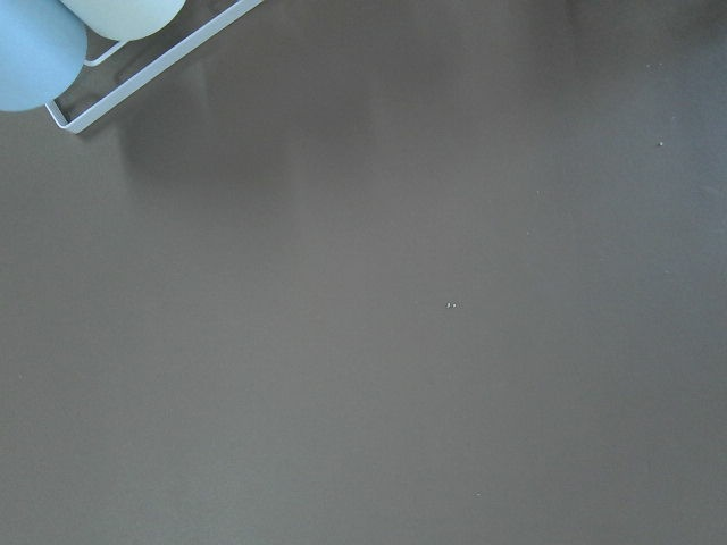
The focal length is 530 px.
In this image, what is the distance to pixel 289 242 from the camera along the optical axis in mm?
371

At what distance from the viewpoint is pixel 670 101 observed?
1.137 feet

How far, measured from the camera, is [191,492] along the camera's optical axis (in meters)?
0.380

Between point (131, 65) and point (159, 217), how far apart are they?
111 mm

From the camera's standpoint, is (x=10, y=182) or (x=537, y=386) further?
(x=10, y=182)

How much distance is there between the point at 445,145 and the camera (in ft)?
1.181

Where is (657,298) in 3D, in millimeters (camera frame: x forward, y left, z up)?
(350, -194, -15)

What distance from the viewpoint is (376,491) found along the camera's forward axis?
36.8 centimetres

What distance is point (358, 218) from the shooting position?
366mm

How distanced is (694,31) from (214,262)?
0.359m

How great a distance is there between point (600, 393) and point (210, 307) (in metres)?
0.274

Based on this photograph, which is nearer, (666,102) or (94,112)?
(666,102)

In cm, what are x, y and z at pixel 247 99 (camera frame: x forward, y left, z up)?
(37.1, 8.2, 12.4)

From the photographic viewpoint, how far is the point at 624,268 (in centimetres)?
35.1

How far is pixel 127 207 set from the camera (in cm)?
38.0

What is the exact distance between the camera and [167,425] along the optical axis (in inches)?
14.98

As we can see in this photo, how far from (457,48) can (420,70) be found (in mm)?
28

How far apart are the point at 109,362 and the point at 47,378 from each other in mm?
50

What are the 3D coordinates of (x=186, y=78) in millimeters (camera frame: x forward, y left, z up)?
(375, 126, 140)

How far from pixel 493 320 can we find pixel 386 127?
0.151 meters
